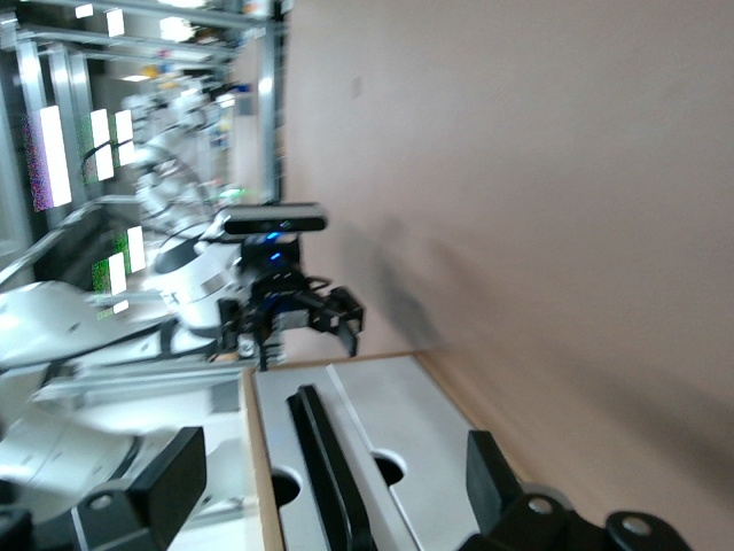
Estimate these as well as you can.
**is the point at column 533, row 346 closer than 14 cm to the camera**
No

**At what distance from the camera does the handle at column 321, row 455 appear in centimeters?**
The distance from the camera to the handle at column 321, row 455 comes out to 33.4 cm.

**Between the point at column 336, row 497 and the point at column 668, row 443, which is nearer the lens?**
Between the point at column 668, row 443 and the point at column 336, row 497, the one more in the foreground is the point at column 668, row 443.

